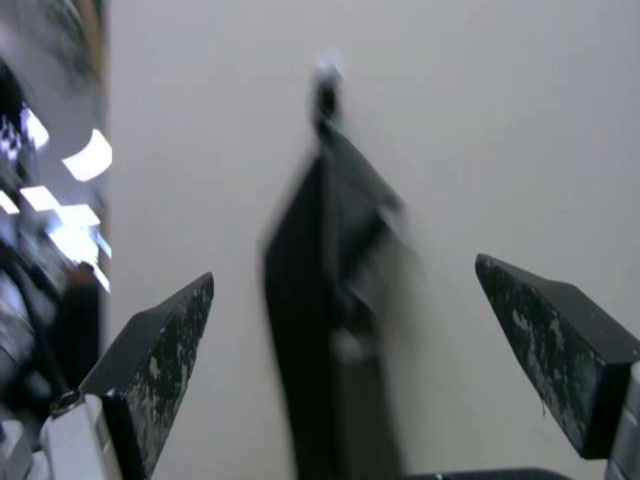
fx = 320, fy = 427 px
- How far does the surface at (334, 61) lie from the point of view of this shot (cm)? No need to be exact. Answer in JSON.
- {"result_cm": 45}
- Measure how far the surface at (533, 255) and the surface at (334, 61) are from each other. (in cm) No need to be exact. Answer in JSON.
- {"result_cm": 31}
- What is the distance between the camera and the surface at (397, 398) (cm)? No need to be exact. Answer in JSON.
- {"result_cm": 41}
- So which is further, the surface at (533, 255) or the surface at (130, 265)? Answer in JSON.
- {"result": "surface at (130, 265)"}
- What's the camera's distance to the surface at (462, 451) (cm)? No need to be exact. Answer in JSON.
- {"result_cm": 38}
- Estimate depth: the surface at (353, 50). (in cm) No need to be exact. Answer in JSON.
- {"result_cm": 44}
